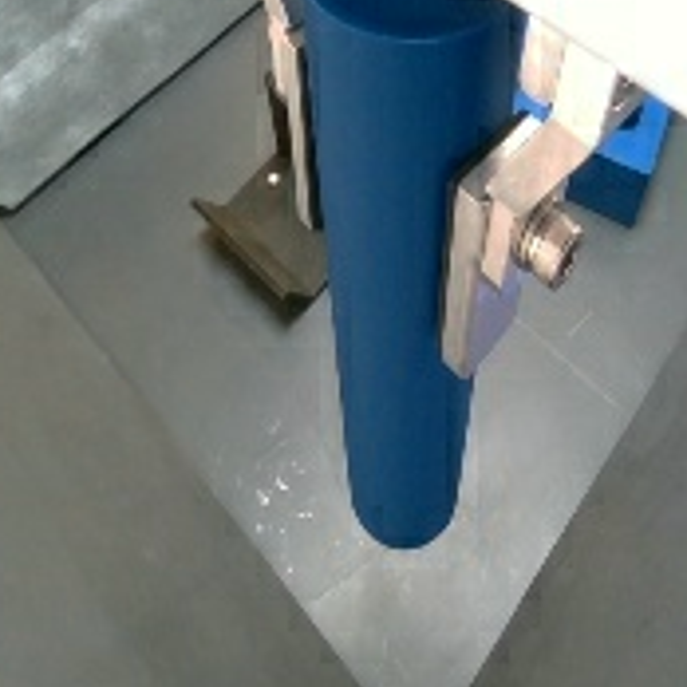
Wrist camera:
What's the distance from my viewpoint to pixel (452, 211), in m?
The camera is 0.121 m from pixel (452, 211).
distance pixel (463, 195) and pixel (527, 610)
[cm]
It's about 34.0 cm.
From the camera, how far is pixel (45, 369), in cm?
Its depth is about 47.0 cm.
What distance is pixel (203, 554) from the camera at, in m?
The camera is 0.411 m from pixel (203, 554).
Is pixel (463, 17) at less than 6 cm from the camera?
No.
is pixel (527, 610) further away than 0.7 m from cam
No.
